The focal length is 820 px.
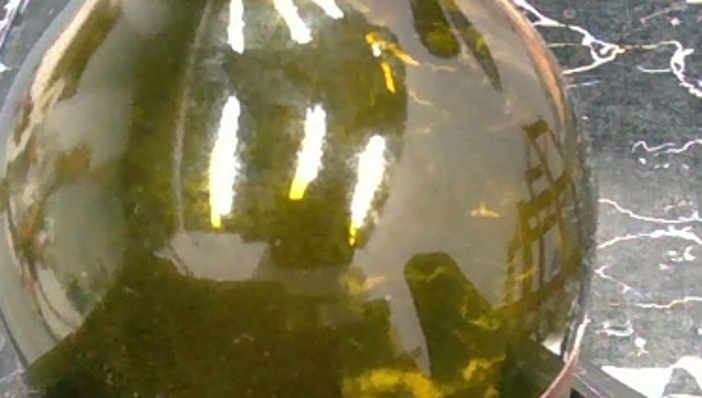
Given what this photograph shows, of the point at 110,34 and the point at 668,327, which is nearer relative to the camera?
the point at 110,34

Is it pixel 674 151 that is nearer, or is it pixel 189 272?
pixel 189 272

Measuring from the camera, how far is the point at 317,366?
76 mm

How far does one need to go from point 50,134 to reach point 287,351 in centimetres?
3.3

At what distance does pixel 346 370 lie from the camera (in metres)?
0.076

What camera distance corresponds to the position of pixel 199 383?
76mm

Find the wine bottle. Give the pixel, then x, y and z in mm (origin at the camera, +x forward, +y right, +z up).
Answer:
(278, 166), at (73, -7, 3)

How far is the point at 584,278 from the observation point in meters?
0.094

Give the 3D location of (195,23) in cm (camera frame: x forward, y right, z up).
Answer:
(7.5, -1.4, 1.6)

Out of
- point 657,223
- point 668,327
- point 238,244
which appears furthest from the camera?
point 657,223

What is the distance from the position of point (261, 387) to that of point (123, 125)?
28 mm

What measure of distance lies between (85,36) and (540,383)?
0.061 meters

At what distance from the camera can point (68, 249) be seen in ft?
0.258

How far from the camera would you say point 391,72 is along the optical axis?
0.249 feet

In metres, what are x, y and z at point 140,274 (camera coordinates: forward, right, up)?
(0.075, -0.020, -0.007)

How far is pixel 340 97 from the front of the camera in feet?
0.244

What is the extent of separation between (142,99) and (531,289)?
43mm

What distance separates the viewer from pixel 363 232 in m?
0.074
